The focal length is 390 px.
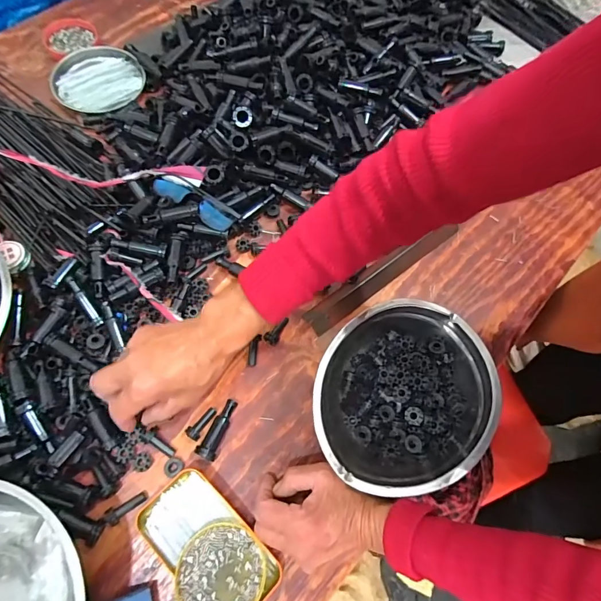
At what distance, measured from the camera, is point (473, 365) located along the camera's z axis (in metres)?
0.463

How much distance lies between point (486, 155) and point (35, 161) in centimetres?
54.1

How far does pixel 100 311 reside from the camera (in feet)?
1.526

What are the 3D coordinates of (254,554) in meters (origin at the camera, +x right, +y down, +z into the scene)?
(-0.045, 0.253, 0.390)

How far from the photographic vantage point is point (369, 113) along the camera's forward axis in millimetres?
592

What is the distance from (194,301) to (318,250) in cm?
22.1

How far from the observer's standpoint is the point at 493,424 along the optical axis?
419 mm

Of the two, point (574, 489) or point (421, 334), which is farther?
point (574, 489)

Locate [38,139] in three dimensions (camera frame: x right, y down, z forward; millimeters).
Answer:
(-375, -231, 563)

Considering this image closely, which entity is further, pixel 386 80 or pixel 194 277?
pixel 386 80

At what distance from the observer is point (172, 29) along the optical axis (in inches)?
26.16

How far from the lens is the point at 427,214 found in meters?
0.309

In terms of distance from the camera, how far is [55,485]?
0.398 meters

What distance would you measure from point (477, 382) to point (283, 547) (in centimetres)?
27.7

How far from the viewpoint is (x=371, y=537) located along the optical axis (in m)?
0.373

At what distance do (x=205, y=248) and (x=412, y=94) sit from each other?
0.403 meters

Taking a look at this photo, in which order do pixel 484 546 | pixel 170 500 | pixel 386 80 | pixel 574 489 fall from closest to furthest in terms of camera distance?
pixel 484 546 < pixel 170 500 < pixel 386 80 < pixel 574 489

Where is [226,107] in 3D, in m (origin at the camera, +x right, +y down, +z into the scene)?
(-0.104, -0.271, 0.552)

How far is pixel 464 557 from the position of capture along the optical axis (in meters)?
0.309

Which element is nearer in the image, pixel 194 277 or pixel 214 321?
pixel 214 321

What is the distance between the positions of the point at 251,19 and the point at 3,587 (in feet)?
2.515

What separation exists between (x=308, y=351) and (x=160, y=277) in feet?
0.657

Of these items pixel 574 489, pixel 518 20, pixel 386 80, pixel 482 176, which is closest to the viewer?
pixel 482 176
